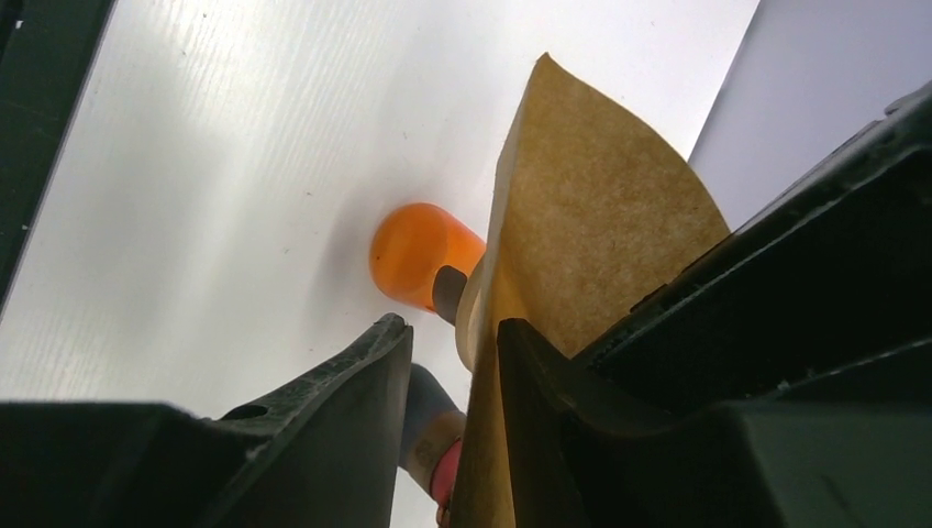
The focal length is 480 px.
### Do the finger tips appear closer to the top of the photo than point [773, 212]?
No.

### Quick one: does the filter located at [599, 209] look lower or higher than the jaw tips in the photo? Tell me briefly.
In the photo, the filter located at [599, 209] appears higher than the jaw tips.

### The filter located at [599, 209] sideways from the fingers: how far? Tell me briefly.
For the filter located at [599, 209]: 0.037 m right.

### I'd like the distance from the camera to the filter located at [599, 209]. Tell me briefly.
It's about 0.120 m away.

